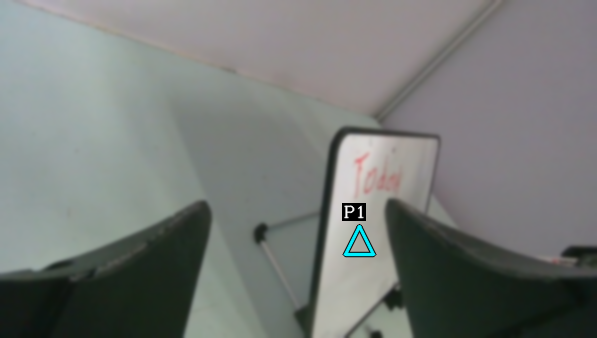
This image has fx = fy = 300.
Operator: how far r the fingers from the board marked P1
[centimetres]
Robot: 15.0
